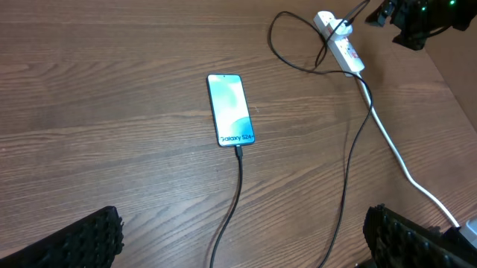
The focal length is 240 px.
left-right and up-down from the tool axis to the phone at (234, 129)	left 1 centimeter, then down 13 centimeters
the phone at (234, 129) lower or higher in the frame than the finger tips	higher
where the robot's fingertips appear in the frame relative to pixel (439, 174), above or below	below
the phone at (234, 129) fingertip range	38 centimeters
